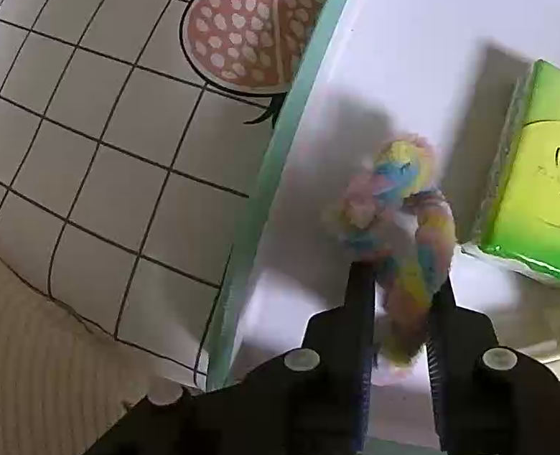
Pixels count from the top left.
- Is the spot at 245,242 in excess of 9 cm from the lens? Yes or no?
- yes
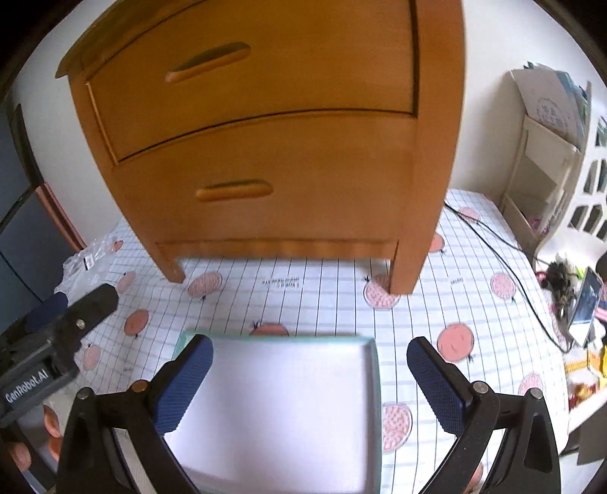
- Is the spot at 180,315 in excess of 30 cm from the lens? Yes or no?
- yes
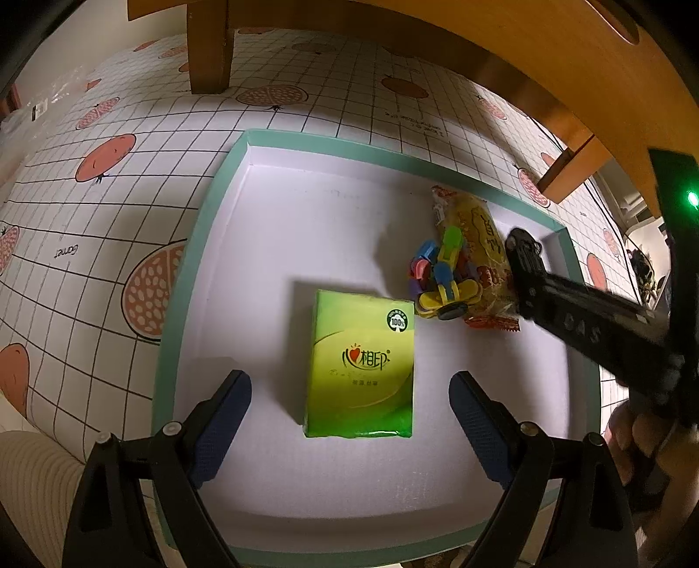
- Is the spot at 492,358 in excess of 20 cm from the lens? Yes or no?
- no
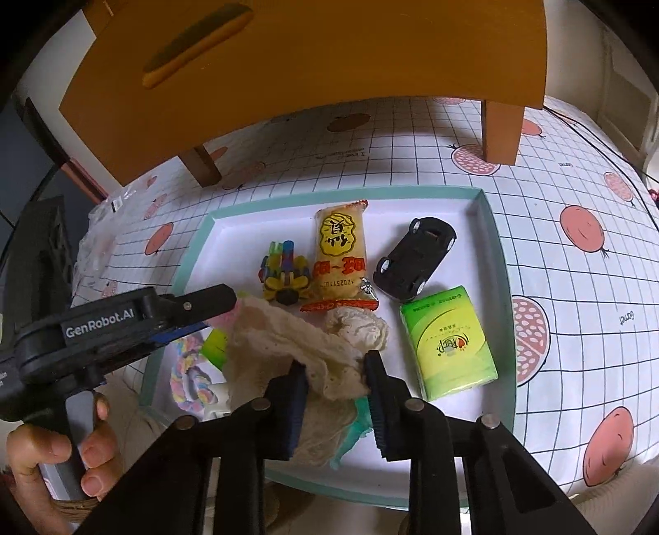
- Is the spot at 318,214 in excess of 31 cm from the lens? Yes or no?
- no
